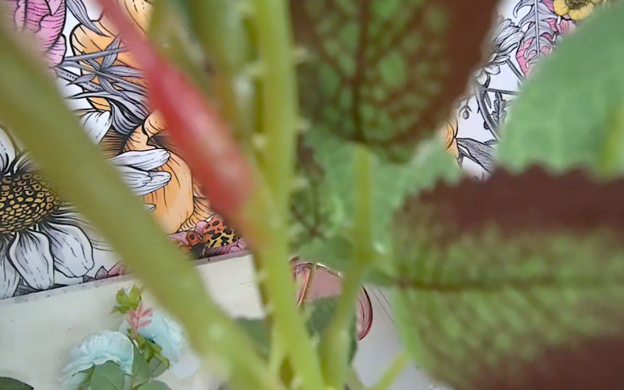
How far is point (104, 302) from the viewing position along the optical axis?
1.873ft

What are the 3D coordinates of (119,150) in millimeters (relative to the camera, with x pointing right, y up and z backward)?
(-219, 50, -489)

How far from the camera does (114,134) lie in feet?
1.55

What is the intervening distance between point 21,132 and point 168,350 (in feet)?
1.67

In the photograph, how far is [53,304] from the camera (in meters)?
0.54

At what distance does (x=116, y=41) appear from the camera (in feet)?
1.35

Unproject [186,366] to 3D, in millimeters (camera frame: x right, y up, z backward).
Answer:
(-157, -199, -546)

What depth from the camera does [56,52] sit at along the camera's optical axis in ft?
1.27

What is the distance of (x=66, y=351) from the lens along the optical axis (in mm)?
502

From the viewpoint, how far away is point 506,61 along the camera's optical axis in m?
0.65

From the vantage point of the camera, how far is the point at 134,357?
47.1cm

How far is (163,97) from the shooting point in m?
0.07

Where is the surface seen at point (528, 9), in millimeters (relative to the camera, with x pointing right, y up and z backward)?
(326, 262, -616)
